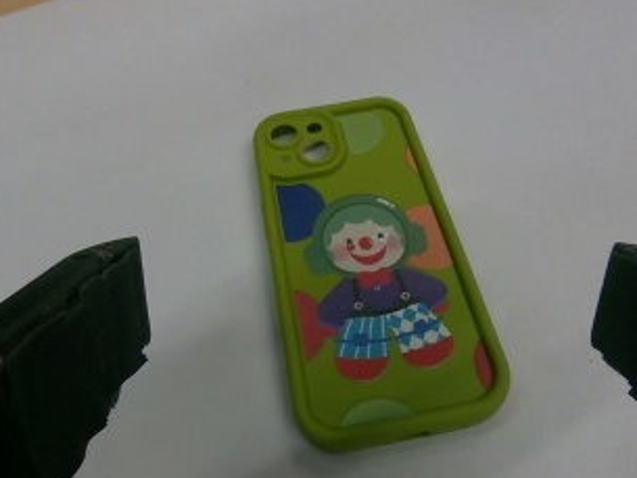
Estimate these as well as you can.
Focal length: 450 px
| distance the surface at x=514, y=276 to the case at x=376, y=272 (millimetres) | 58 |
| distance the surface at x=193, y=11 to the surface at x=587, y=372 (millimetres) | 289 |
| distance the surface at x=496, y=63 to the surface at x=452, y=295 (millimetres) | 148 |
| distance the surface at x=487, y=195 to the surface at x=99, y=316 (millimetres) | 175 |
